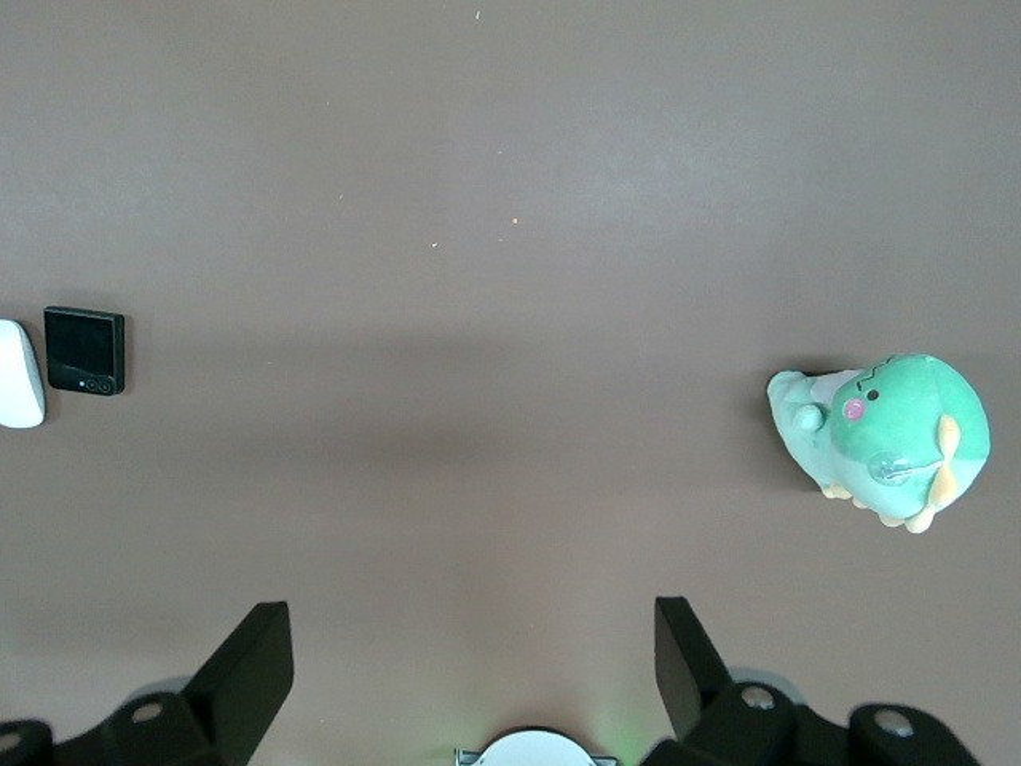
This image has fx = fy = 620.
Robot gripper fingers open to 2 in: is the phone narrow enough to fit between them?
No.

The location of the mouse @ (16,374): how do I move the phone @ (83,351) there, using the camera's left/right, up/down and forward/back?
2.7 in left / 0.9 in down / 0.1 in forward.

